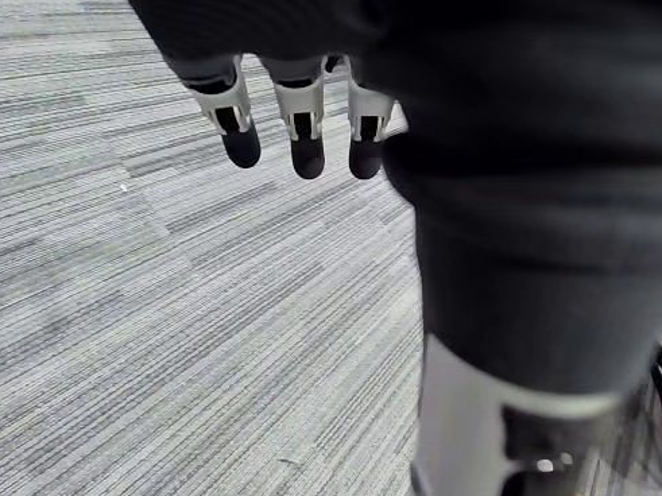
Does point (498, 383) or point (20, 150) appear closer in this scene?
point (498, 383)

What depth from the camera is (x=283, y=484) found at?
508 mm

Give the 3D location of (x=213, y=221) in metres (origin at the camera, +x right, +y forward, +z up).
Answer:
(-0.178, 0.609, 0.040)

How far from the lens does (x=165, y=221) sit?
1.859 feet

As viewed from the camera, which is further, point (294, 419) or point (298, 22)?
point (294, 419)

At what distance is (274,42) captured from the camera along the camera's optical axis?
0.072 meters

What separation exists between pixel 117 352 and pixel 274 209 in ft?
1.042

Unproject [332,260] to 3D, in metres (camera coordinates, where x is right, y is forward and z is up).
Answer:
(0.002, 0.714, -0.022)

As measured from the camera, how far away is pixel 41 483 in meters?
0.393

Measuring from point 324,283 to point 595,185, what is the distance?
63.5 cm

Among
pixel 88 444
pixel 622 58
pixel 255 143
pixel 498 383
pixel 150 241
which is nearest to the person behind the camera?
pixel 622 58

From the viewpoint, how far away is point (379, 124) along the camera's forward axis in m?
0.158

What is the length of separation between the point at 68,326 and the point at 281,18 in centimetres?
50.8

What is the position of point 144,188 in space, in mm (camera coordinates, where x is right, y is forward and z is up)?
(-264, 565, 85)

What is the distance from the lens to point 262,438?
517 millimetres

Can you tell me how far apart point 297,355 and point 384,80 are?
568 millimetres

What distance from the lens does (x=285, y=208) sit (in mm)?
696

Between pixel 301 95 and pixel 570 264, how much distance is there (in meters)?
0.121

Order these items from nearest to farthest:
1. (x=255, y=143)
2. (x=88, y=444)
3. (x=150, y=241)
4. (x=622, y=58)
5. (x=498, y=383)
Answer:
(x=622, y=58) < (x=498, y=383) < (x=255, y=143) < (x=88, y=444) < (x=150, y=241)

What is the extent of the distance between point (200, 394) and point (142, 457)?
8.7 cm

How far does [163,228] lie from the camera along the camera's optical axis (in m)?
0.562

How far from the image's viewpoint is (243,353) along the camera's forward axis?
1.813 ft

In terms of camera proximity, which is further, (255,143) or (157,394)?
(157,394)
